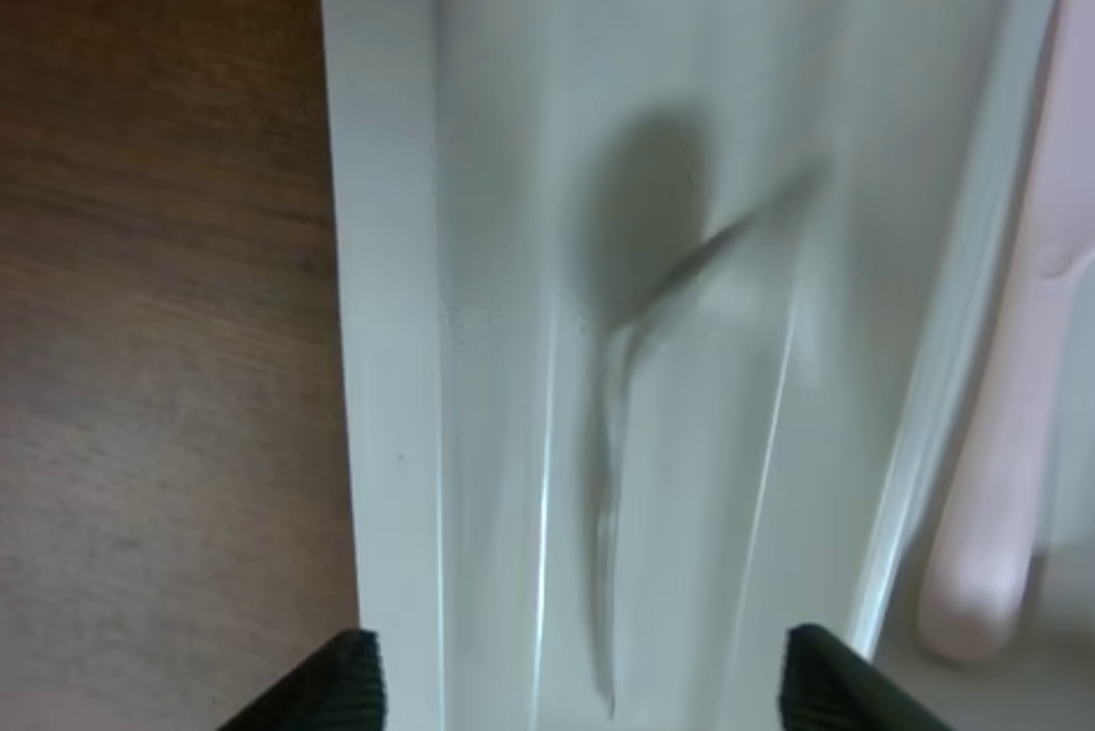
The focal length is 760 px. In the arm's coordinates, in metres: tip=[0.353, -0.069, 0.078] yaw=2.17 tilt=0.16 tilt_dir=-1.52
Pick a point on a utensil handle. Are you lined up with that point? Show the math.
Utensil handle: pixel (988, 524)
Where the gripper would land: (636, 408)
Offset right in the image ≈ 0.081 m
Offset up in the image ≈ -0.023 m
Image right, in the arm's axes = (cos(yaw), sin(yaw)) = (cos(2.17), sin(2.17)) = (-0.564, 0.826)
Image up, in the arm's axes = (-sin(yaw), cos(yaw)) = (-0.826, -0.564)
Move = offset right · image right + offset up · image up = 0.081 · (-0.564, 0.826) + (-0.023) · (-0.826, -0.564) = (-0.027, 0.080) m
Goal = tip + move = (0.353, -0.069) + (-0.027, 0.080) = (0.326, 0.011) m
Length of the move = √((-0.027)² + 0.080²) = 0.084 m
Lined up (within 0.02 m)? 0.084 ≥ 0.02, so no
